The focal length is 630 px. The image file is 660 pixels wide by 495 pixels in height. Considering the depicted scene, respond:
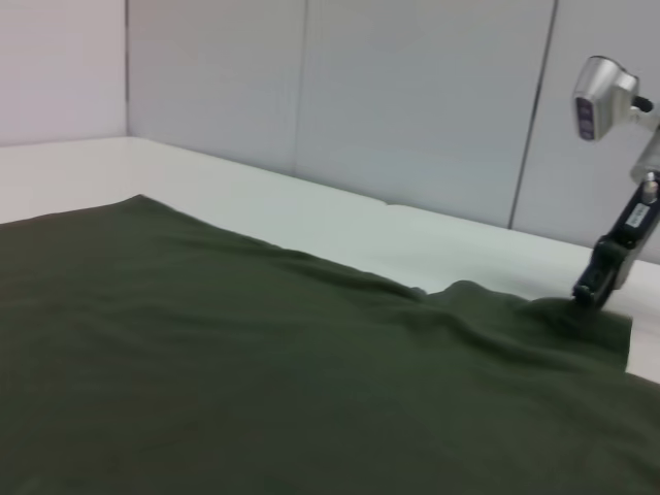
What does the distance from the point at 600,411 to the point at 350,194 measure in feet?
1.991

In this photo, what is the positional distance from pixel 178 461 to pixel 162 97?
92.5 centimetres

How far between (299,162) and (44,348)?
25.98 inches

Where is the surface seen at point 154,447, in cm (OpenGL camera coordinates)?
(-9.6, -11.1, -36.1)

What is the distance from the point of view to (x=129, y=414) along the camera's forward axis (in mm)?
388

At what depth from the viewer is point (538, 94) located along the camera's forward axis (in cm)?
83.5

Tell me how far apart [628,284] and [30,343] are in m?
0.616

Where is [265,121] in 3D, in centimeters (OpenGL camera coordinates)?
(-9.8, 22.1, -106.6)

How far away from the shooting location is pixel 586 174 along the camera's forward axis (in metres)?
0.834

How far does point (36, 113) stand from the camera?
1047mm

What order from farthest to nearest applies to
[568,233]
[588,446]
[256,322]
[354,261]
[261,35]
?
[261,35] → [568,233] → [354,261] → [256,322] → [588,446]

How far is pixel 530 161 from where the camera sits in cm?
86.3

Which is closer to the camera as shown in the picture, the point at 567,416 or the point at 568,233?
the point at 567,416

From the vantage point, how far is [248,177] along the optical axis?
40.28 inches

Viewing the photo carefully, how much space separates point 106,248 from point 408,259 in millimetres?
330

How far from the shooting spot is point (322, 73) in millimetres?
989

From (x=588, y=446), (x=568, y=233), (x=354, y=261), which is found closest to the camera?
(x=588, y=446)

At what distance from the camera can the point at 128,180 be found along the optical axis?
914mm

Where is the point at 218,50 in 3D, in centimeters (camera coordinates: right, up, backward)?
(-17.8, 34.3, -107.5)

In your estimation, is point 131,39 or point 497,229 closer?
point 497,229

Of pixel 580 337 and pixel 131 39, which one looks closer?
pixel 580 337

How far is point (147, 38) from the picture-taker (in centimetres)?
113.8

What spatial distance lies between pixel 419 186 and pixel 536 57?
240 mm
